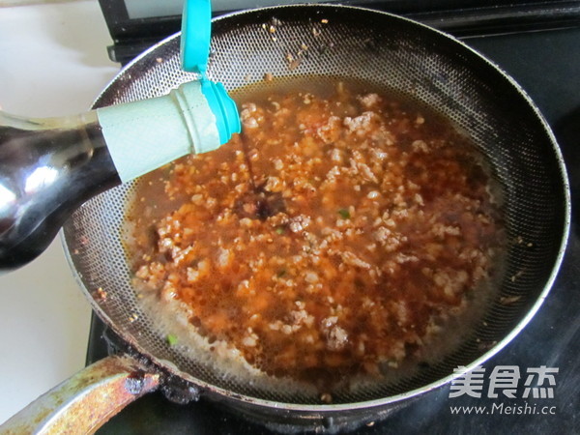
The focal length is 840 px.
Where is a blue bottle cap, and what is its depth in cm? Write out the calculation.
Pixel: (221, 109)
Endpoints: (206, 78), (232, 133)
Size in the image = √((232 − 206)² + (133 − 78)²) = 61 px
Actual size ≈ 3.0 cm
Depth = focal length × actual size / size in the image = 840 × 3.0 / 61 = 41.3 cm
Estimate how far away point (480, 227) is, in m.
0.535
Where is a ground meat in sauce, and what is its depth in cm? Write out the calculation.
Pixel: (325, 234)
Endpoints: (136, 272), (490, 199)
Size in the image = √((490 − 136)² + (272 − 199)²) = 361 px
Actual size ≈ 22.7 cm
Depth = focal length × actual size / size in the image = 840 × 22.7 / 361 = 52.8 cm
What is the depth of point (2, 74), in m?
0.610
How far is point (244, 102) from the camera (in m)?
0.587
